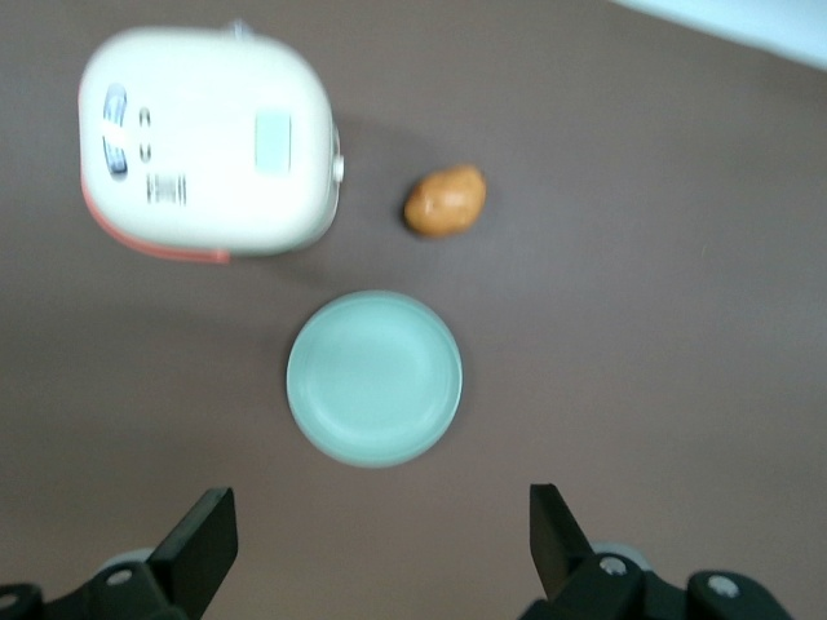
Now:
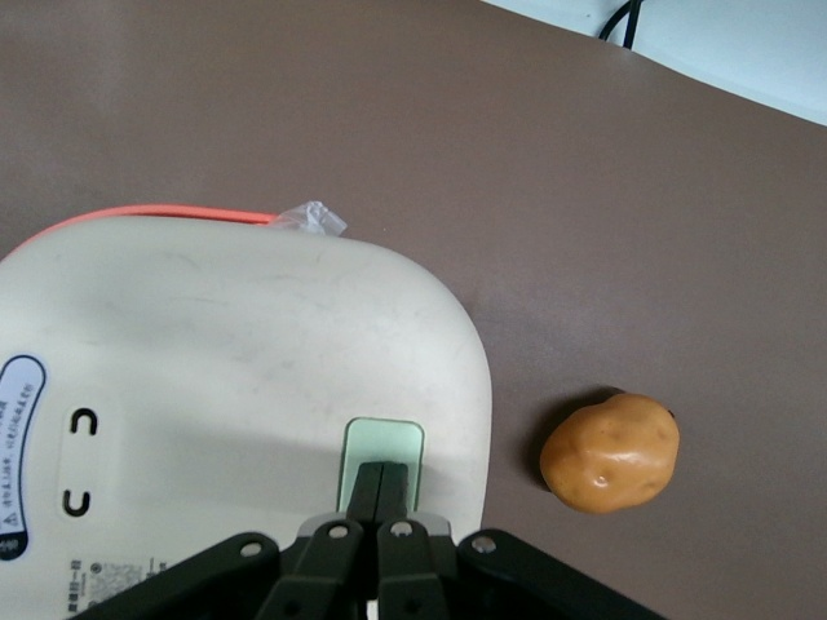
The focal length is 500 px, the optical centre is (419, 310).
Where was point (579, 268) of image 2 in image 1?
[429, 92]
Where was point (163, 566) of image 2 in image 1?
[184, 182]
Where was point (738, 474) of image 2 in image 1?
[537, 223]
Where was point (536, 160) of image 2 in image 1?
[397, 21]
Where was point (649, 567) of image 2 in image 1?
[482, 283]
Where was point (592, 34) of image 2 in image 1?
out of view
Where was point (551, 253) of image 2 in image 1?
[410, 83]
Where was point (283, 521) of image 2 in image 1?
[233, 155]
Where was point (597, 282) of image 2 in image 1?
[441, 101]
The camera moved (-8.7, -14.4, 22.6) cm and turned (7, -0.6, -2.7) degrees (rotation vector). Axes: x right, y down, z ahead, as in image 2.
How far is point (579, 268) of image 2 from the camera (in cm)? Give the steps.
Same point in image 1: (429, 92)
Lens distortion: small
Without the rotation = (429, 92) rotated by (-7, 0.6, 2.7) degrees = (442, 162)
Shift in x = 442 - 579 = -137 px
Pixels from centre = 442 - 419 = 23 px
Depth = (focal length × move right - pixels from centre × move ahead) / shift = (500 × (-8.7) - 23 × 22.6) / (-137) = (-4350 - 519.8) / (-137) = -4869.8 / (-137) = 35.5 cm
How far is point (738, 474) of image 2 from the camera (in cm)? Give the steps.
Same point in image 1: (537, 223)
Lens distortion: small
Without the rotation = (537, 223) rotated by (-7, 0.6, 2.7) degrees = (543, 290)
Shift in x = 543 - 738 = -195 px
Pixels from centre = 543 - 419 = 124 px
Depth = (focal length × move right - pixels from centre × move ahead) / shift = (500 × (-8.7) - 124 × 22.6) / (-195) = (-4350 - 2802.4) / (-195) = -7152.4 / (-195) = 36.7 cm
